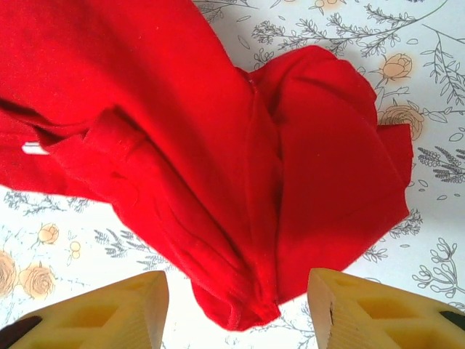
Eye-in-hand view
**Question:** What lateral correction lines the TCP up with the small white tag @ x=31, y=148? Report lengths in cm. Round it. Write numbers in words.
**Answer:** Left: fifteen centimetres.

**Question:** Project the fingertip-to-small white tag @ x=31, y=148 vector onto the approach axis: how long is it? Report lengths in cm. Round it. Write numbers in words.
**Answer:** Thirteen centimetres.

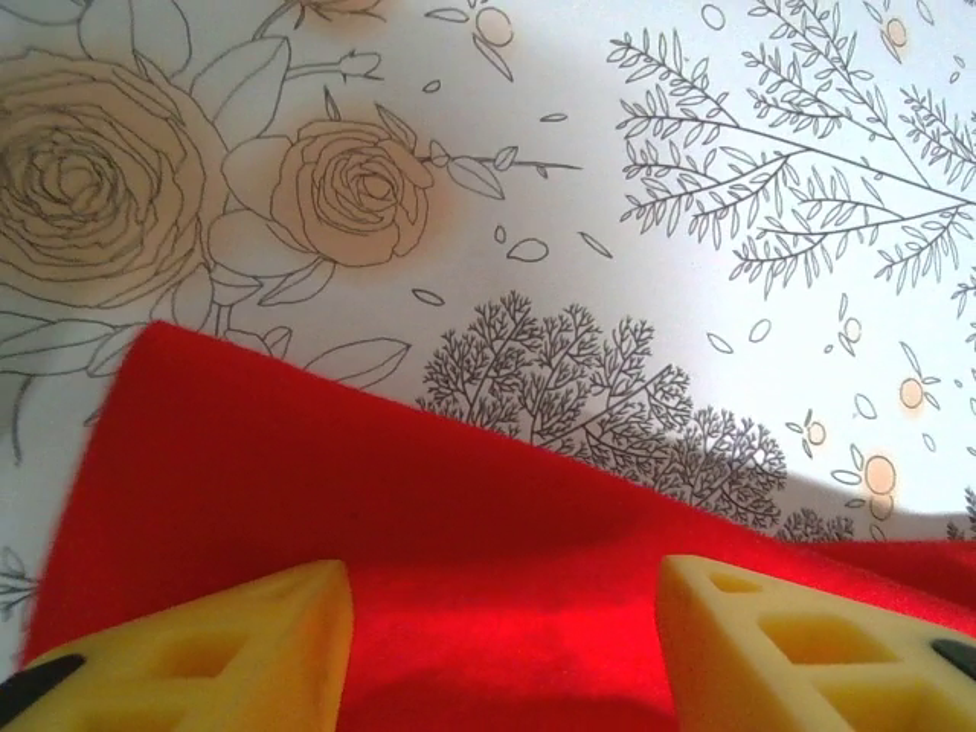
**Question:** What lateral correction lines the TCP up with the flowered table cover @ x=645, y=240? Report lengths in cm. Round it. Write numbers in words.
**Answer:** Right: three centimetres.

**Question:** Project the fingertip-to-red cloth @ x=504, y=560 vector onto the approach axis: how long is it? Report lengths in cm. Round it. Write numbers in words.
**Answer:** One centimetre.

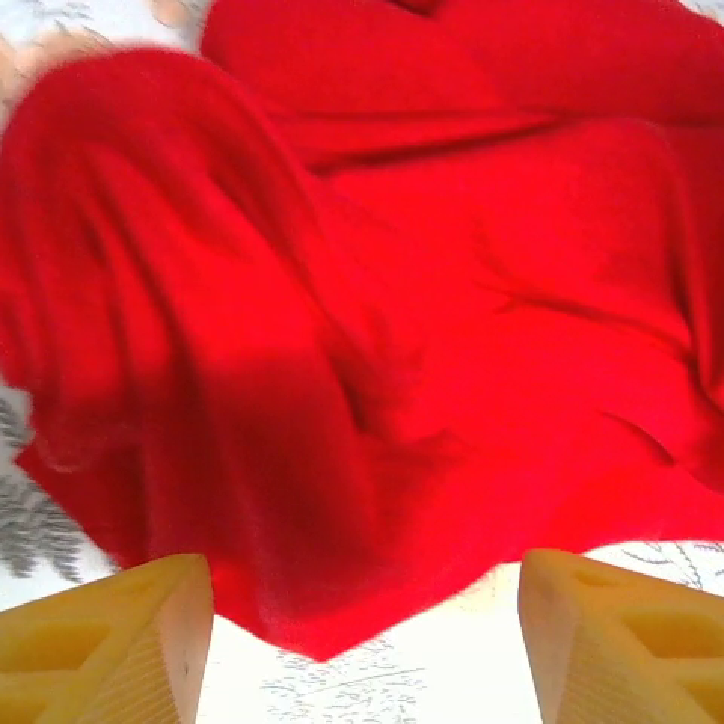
**Question:** What lateral correction lines the TCP up with the red cloth @ x=522, y=169? Report lengths in cm. Round it. Write numbers in words.
**Answer:** Right: five centimetres.

**Question:** Project the fingertip-to-red cloth @ x=522, y=169 vector onto the approach axis: how long is it? Report lengths in cm. Round it. Write numbers in words.
**Answer:** Twelve centimetres.

